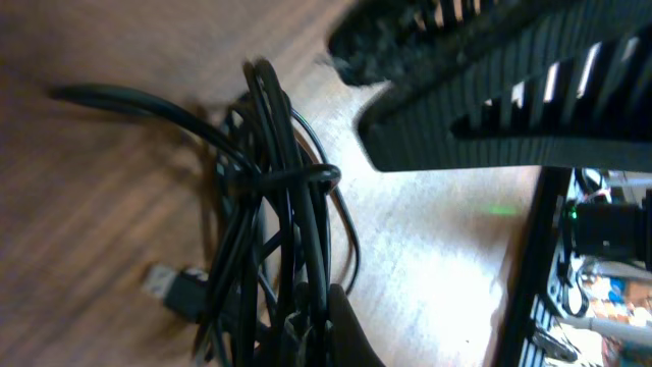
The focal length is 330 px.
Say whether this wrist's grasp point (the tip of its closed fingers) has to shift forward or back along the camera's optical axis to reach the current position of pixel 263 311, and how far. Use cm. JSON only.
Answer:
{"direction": "forward", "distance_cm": 7.0}

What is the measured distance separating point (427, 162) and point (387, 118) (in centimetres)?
1.4

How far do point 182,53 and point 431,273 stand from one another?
0.224 meters

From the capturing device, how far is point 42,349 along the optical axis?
116 mm

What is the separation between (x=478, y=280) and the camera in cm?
30.3

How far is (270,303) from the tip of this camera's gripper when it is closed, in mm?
77

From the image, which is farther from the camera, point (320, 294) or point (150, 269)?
point (150, 269)

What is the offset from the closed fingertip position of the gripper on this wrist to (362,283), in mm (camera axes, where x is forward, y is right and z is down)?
(117, 24, 30)

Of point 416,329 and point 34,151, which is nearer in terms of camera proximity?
point 34,151

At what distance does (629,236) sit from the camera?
33.2 centimetres

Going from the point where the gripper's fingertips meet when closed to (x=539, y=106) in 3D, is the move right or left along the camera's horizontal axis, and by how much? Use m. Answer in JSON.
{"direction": "right", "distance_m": 0.037}

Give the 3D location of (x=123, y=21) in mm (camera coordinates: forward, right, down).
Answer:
(135, -84, -67)

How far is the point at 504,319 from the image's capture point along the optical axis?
1.093 feet

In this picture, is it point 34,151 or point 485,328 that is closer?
point 34,151

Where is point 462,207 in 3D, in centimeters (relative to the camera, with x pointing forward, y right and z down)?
(28.9, 11.8, 2.1)

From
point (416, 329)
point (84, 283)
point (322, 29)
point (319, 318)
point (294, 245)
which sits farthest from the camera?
point (416, 329)

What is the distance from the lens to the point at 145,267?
13.7cm

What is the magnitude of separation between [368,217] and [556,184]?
11.98 inches

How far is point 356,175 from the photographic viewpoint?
212 millimetres

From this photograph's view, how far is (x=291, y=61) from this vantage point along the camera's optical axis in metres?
0.185

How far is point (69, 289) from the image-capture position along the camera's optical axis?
0.396 ft

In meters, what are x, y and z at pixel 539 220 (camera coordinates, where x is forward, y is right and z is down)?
(0.377, 0.245, 0.042)

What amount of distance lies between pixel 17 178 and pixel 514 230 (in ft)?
1.299

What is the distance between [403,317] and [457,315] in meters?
0.073

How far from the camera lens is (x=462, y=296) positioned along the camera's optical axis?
285 millimetres

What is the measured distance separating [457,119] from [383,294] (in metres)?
0.188

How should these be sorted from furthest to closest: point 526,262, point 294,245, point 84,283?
point 526,262 → point 84,283 → point 294,245
